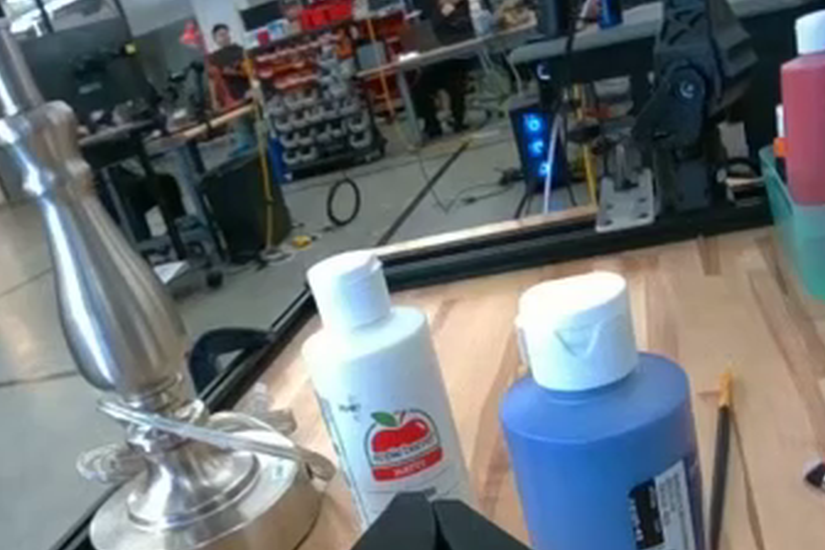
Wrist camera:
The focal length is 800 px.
Horizontal centring requires the blue bottle at x=592, y=411 to move toward the left.
Moving the blue bottle at x=592, y=411 over to the pink bottle at x=823, y=74 requires a horizontal shift in the frame to the right.
Measured against the pink bottle at x=823, y=74, the white cap at x=573, y=322 falls to the left in the image.
Pushing the pink bottle at x=823, y=74 to the blue bottle at x=592, y=411 moves it, in depth from the camera, closer
